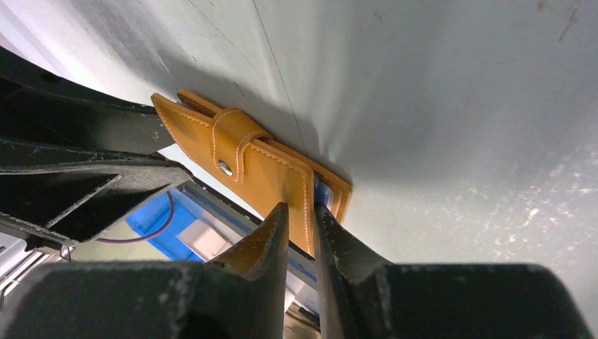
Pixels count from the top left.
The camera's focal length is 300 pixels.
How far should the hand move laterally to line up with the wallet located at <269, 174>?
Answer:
Left 14 millimeters
